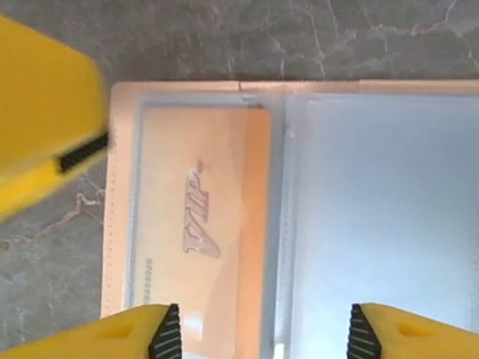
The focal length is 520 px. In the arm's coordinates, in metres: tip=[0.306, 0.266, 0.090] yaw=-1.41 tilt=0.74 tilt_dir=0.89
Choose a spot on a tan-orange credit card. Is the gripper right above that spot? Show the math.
Tan-orange credit card: pixel (202, 184)
Where the gripper would land: (382, 269)
Error right in the picture ≈ -0.062 m
Error up in the picture ≈ 0.024 m
Picture right, in the arm's axes = (cos(yaw), sin(yaw)) = (cos(-1.41), sin(-1.41)) = (0.160, -0.987)
Picture up, in the arm's axes = (-sin(yaw), cos(yaw)) = (0.987, 0.160)
Move = error right × picture right + error up × picture up = -0.062 × (0.160, -0.987) + 0.024 × (0.987, 0.160) = (0.014, 0.065) m
Target = tip + move = (0.306, 0.266) + (0.014, 0.065) = (0.320, 0.331) m
Length of the move = √(0.014² + 0.065²) = 0.066 m
Lined up (within 0.02 m)? 0.066 ≥ 0.02, so no
